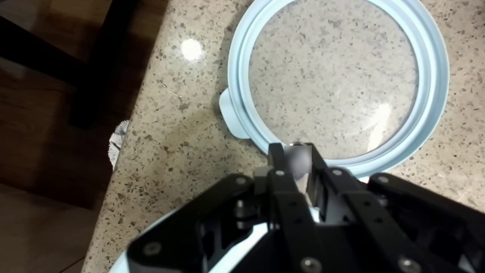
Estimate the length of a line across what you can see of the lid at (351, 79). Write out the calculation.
Physical size ~ 15.1 cm
Edge pixels: (249, 79), (416, 79)
Size in the image = 416 - 249 = 167 px
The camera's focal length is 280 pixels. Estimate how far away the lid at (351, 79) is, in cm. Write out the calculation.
Distance from the camera = focal length * physical size / size in the image = 280 * 15.1 / 167 = 25.3 cm
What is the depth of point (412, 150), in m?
0.239
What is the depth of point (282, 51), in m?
0.253
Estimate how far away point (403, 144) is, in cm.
24.4
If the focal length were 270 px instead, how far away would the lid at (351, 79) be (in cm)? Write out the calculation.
Distance from the camera = focal length * physical size / size in the image = 270 * 15.1 / 167 = 24.4 cm
